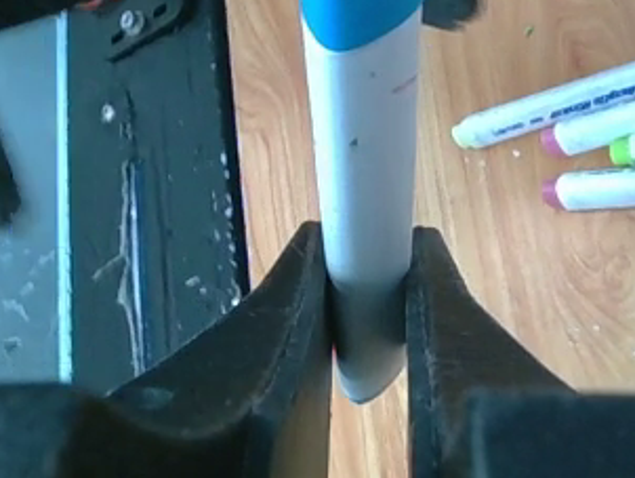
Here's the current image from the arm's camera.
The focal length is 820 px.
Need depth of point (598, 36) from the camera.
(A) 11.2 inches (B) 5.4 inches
(A) 11.2 inches
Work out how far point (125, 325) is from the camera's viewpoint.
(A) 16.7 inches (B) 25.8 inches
(A) 16.7 inches
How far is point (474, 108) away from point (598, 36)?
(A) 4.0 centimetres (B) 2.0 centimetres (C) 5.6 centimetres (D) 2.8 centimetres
(C) 5.6 centimetres
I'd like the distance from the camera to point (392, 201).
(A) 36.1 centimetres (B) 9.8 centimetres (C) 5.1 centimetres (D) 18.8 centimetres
(B) 9.8 centimetres
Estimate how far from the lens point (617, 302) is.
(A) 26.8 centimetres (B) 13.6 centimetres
(A) 26.8 centimetres
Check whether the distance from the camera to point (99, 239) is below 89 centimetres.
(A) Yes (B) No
(A) Yes
